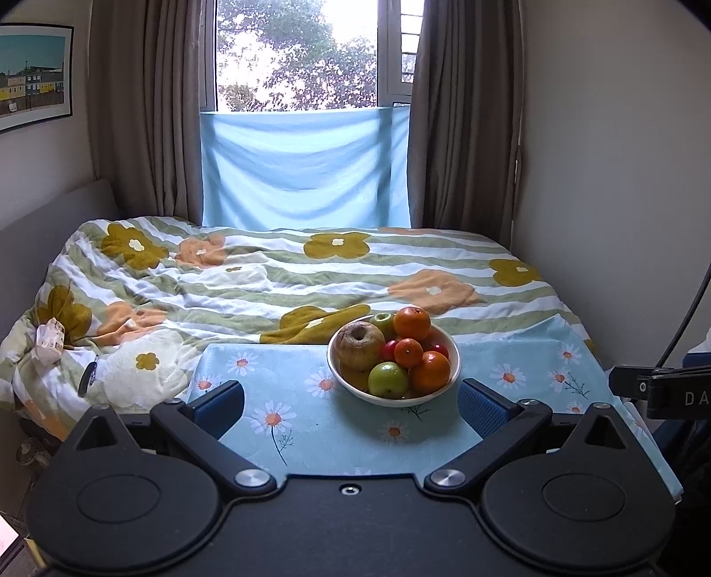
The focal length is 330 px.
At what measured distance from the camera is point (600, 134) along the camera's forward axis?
0.795m

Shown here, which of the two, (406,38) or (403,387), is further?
(406,38)

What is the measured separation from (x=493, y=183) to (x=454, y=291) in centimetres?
85.1

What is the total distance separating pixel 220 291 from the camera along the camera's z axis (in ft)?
3.477

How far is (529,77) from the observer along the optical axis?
1109 millimetres

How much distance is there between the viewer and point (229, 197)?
167.0 centimetres

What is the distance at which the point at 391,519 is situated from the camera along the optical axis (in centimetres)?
5.1

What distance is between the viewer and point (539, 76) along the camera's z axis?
3.416 ft

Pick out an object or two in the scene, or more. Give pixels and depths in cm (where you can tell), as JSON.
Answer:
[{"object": "wall", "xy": [622, 178]}, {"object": "brownish apple", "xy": [359, 341], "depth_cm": 46.7}, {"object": "white bowl", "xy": [452, 355]}, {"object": "light blue daisy cloth", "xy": [285, 400], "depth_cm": 45.1}, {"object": "flowered striped duvet", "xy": [249, 284], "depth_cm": 109.7}, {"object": "green apple", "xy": [388, 377], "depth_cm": 42.1}]

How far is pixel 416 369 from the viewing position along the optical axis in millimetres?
435

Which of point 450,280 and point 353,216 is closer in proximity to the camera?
point 450,280

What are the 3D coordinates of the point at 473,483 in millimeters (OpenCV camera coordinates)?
(26, 37, 60)

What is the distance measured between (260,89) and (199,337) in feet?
4.379

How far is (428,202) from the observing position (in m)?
1.638

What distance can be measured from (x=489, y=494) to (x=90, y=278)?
133.4cm

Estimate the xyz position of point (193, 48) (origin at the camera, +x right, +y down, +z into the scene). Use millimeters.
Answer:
(-755, -1247, 1084)

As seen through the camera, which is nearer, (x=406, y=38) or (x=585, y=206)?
(x=585, y=206)

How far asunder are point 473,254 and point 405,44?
3.792ft
